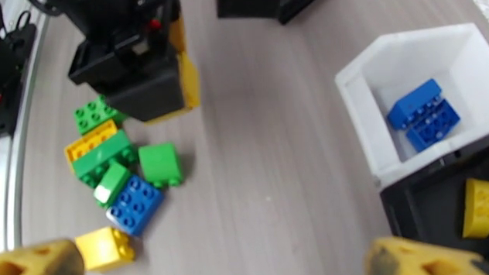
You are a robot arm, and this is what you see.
Looking at the yellow brick at pixel (98,135) and the blue lego at pixel (132,211), the one lying closer to the gripper's fingertips is the blue lego.
Carrying the blue lego at pixel (132,211) to the blue brick at pixel (438,124) means a horizontal move to the right in the frame.
The yellow lego at pixel (480,196), as compared with the yellow brick at pixel (98,135), is found further to the right in the image.
Vertical direction of the yellow lego at pixel (480,196) from the yellow brick at pixel (98,135) in the frame: down
Toward the blue brick at pixel (438,124), the yellow lego at pixel (480,196) must move in the image in this vertical direction: up.
